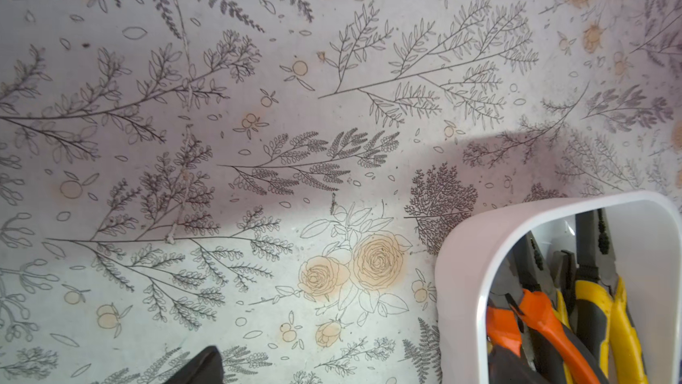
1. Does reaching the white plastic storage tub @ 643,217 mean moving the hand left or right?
right
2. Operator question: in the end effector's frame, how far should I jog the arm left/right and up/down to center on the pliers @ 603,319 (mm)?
161 mm right; 59 mm down
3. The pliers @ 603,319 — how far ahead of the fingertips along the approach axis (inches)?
2.6 in
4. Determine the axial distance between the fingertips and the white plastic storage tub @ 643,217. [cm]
10.0 cm
